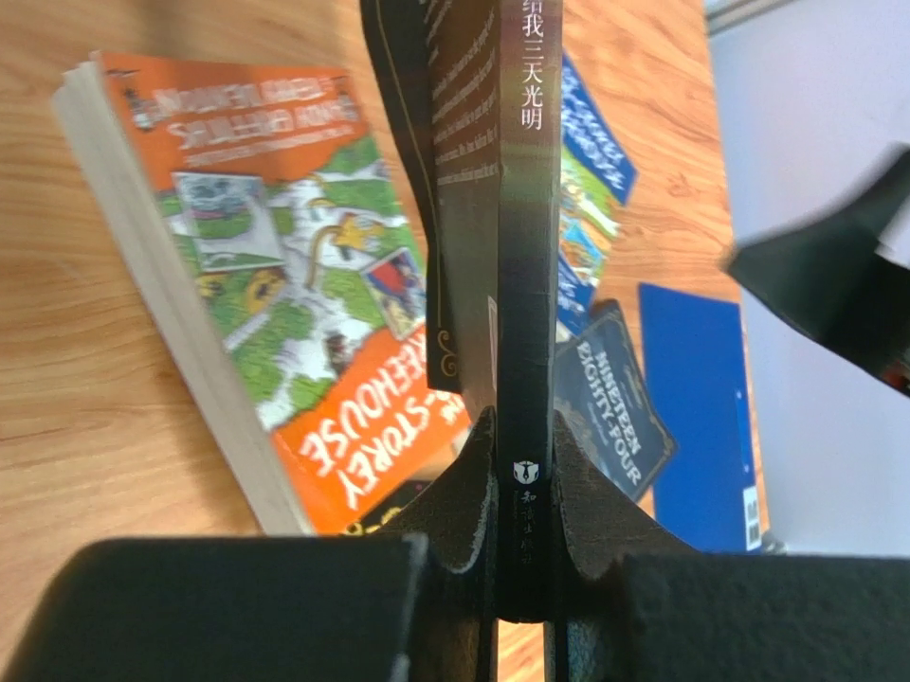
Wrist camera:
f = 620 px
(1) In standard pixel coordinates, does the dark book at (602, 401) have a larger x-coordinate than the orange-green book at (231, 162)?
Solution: yes
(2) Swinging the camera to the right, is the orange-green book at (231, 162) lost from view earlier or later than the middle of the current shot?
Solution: earlier
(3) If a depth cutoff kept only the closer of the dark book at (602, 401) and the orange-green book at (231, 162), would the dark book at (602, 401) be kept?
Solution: no
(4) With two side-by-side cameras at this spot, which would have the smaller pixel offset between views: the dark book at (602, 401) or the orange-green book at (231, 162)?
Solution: the dark book
